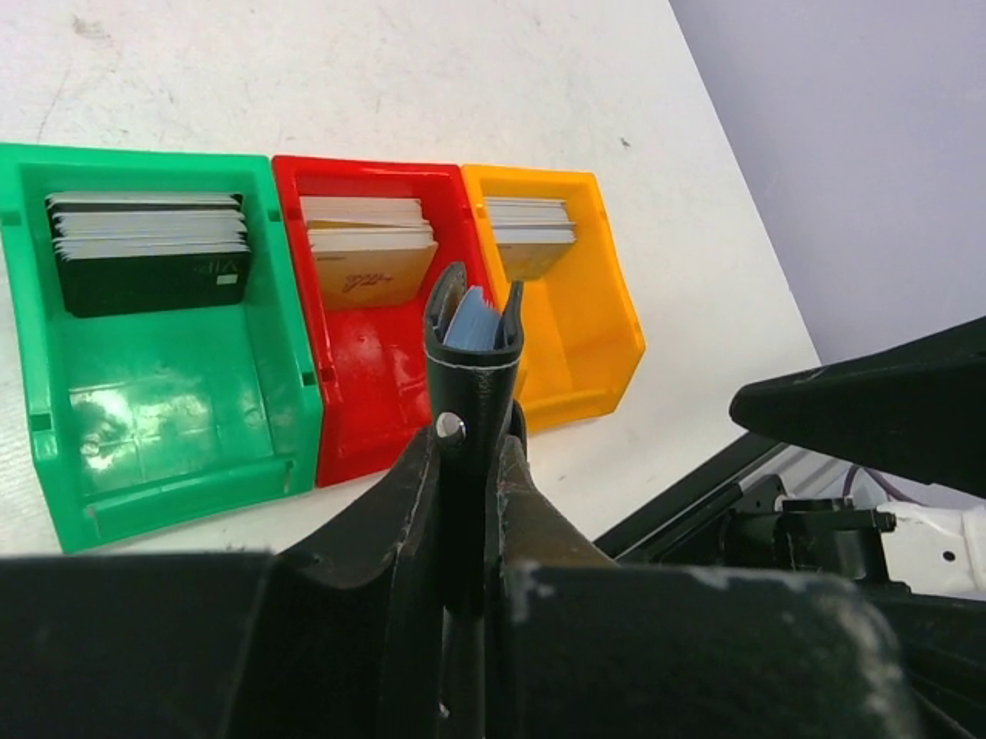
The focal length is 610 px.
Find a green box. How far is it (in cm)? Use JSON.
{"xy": [173, 416], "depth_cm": 34.1}
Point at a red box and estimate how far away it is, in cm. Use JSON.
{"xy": [367, 350], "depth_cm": 41.1}
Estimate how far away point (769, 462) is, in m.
0.620
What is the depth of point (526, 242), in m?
0.433
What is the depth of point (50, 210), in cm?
28.2
